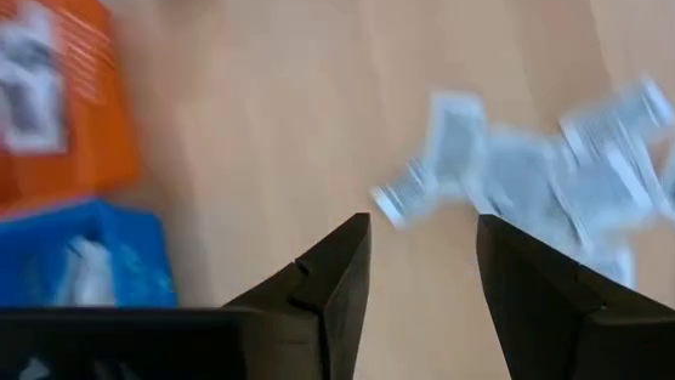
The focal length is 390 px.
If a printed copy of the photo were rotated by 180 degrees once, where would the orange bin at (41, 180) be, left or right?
right
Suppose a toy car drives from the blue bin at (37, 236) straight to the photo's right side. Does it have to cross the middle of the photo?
yes
